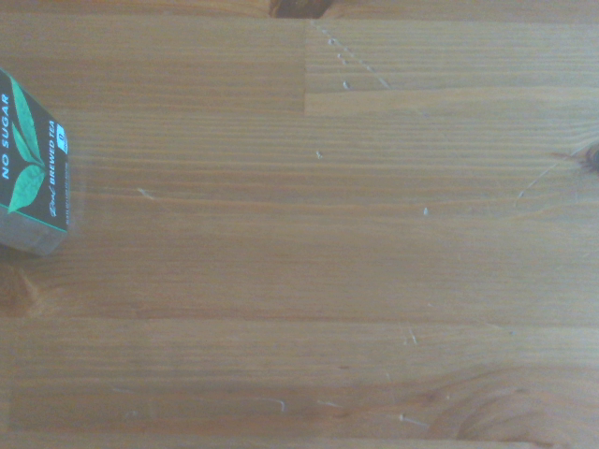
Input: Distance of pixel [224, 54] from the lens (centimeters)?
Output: 26.1 cm
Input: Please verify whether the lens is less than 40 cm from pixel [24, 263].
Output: yes
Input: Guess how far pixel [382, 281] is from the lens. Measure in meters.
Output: 0.246 m
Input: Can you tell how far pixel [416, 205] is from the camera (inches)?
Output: 9.9 in
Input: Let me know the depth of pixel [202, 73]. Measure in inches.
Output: 10.2 in
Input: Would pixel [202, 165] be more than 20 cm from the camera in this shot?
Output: yes
